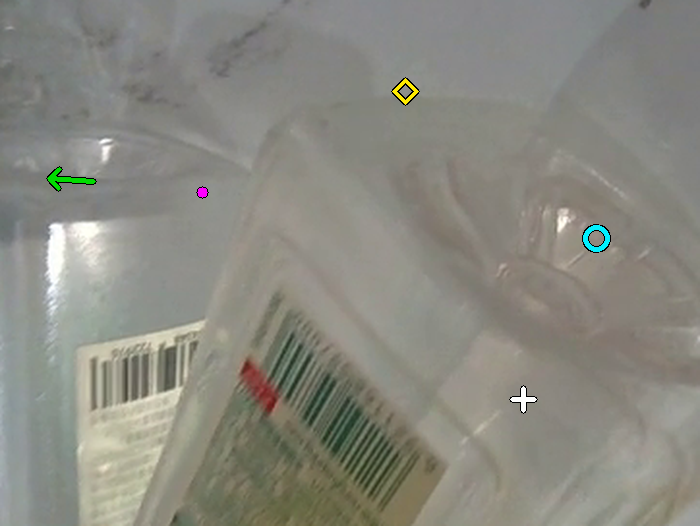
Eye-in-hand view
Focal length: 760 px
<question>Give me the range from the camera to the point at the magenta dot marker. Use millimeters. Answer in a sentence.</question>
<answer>From the lens, the point at the magenta dot marker is about 146 millimeters away.</answer>
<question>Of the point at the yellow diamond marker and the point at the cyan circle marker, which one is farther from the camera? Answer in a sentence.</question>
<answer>Ranking the point at the cyan circle marker and the point at the yellow diamond marker by depth, the farther comes out as the point at the yellow diamond marker.</answer>
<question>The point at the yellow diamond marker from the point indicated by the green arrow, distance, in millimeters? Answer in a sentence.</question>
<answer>A straight line from the point at the yellow diamond marker to the point indicated by the green arrow would be 61 millimeters long.</answer>
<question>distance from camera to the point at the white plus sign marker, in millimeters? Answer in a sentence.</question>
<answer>Measured from the camera, the point at the white plus sign marker is 63 millimeters away.</answer>
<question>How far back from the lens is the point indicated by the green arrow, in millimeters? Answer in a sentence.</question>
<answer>Seen from the camera, the point indicated by the green arrow lies at a depth of 135 millimeters.</answer>
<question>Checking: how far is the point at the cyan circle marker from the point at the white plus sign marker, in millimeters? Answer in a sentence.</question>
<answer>Taking depth into account, the point at the cyan circle marker and the point at the white plus sign marker are 57 millimeters apart.</answer>
